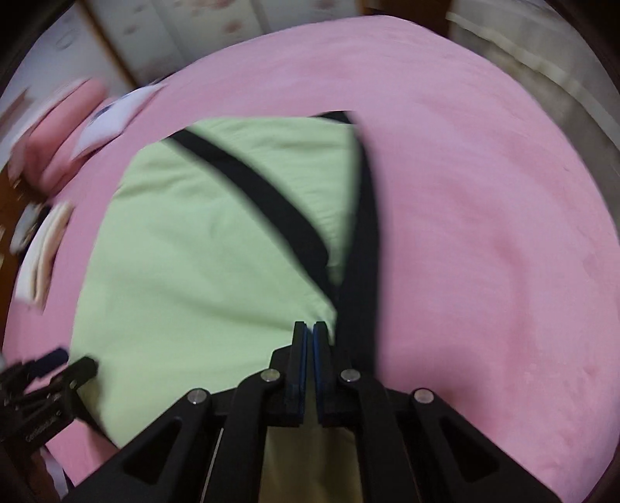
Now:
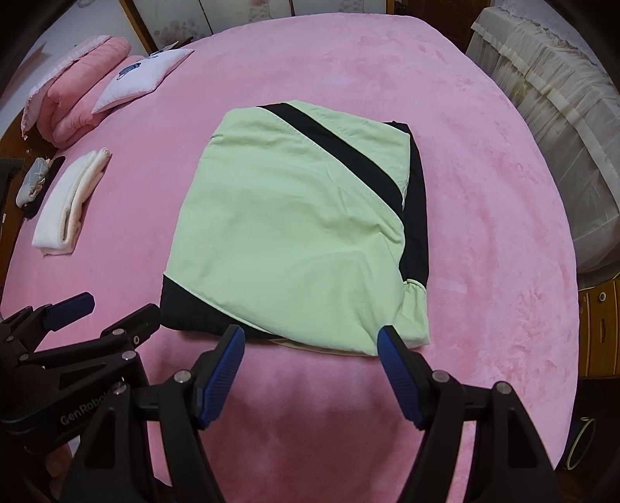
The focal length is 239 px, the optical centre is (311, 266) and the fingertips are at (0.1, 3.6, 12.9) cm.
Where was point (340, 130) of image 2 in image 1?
[242, 145]
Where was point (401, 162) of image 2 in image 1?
[334, 177]
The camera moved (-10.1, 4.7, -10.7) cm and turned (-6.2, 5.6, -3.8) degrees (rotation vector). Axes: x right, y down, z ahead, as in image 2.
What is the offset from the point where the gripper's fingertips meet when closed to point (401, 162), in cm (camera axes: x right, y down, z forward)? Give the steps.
In image 1: (334, 177)
Lens distortion: too large to triangulate
Depth by eye ≈ 24.1 cm
Right of the camera ≈ 10.3 cm
Down from the camera ≈ -11.9 cm
From the fingertips = (right, down, depth) - fingertips = (10.3, -11.9, 24.1) - (0.1, 3.6, 12.9) = (10.2, -15.5, 11.2) cm
Is that point where the fingertips would close? no
